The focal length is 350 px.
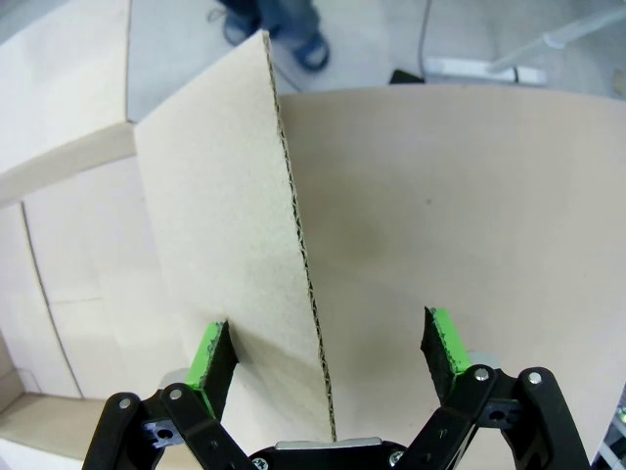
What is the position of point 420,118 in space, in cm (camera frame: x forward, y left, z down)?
(26.9, -8.6, -10.0)

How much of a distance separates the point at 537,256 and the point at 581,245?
5.6 centimetres

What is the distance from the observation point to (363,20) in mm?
1086

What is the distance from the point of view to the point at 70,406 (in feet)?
1.069

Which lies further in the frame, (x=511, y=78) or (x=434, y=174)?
(x=511, y=78)

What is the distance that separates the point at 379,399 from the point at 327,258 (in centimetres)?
15.2

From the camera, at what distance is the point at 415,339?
1.008 feet

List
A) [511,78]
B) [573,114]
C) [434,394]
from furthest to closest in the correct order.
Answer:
1. [511,78]
2. [434,394]
3. [573,114]

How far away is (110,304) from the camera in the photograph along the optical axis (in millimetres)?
303

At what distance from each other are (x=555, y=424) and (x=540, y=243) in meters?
0.261

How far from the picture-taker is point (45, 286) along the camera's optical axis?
1.016ft

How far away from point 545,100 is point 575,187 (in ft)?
0.282

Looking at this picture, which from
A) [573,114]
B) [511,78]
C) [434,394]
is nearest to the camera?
[573,114]

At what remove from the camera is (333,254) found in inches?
11.61

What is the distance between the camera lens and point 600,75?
106.7cm

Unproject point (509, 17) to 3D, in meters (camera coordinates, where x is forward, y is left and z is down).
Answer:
(1.044, -0.760, -0.876)

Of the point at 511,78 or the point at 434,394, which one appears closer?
the point at 434,394

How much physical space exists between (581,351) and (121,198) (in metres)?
0.491

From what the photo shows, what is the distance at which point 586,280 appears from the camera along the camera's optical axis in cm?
28.7

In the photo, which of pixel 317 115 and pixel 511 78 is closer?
pixel 317 115

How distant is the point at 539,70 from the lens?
3.601 feet

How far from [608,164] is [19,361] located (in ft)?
2.377

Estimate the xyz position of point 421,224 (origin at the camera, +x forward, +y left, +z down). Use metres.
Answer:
(0.286, -0.089, -0.015)
